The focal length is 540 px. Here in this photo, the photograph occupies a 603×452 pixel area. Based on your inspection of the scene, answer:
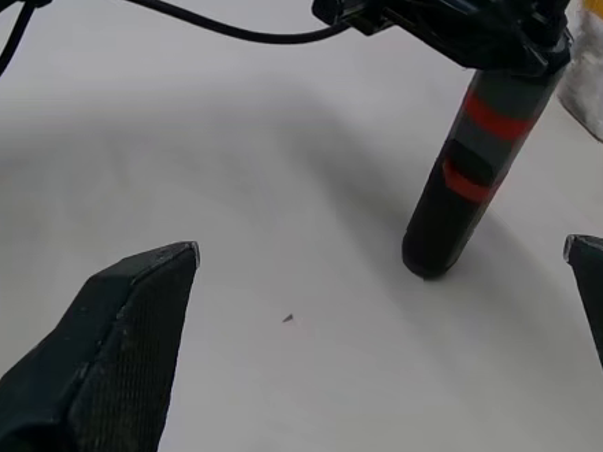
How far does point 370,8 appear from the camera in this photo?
0.706 feet

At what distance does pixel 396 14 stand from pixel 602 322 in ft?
0.51

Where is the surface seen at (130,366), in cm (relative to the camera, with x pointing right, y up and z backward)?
(-2.2, -1.8, -7.3)

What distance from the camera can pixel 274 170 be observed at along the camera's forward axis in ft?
1.17

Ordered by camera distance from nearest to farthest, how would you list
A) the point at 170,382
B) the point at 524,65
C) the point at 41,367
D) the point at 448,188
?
the point at 41,367, the point at 170,382, the point at 524,65, the point at 448,188

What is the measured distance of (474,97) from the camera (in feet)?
0.74

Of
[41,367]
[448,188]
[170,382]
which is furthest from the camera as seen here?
[448,188]

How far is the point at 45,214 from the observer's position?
0.32 metres

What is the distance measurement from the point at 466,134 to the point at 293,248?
0.12 meters

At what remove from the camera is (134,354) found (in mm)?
74

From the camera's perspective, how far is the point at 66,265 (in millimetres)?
297

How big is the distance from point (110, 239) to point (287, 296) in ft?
0.35

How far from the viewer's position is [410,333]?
28.2cm

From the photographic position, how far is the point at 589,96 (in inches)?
16.47

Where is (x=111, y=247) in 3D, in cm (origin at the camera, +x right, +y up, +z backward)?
(-10.5, -1.2, -30.7)

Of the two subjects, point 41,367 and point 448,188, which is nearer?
point 41,367

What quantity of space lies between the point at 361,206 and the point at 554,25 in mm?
169

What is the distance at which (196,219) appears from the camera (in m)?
0.32

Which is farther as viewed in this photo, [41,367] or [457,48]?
[457,48]

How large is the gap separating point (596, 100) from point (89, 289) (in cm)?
44.1

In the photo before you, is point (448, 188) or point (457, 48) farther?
point (448, 188)

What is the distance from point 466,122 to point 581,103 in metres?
0.26

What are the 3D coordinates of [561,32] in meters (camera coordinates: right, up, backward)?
(0.099, 0.074, -0.198)
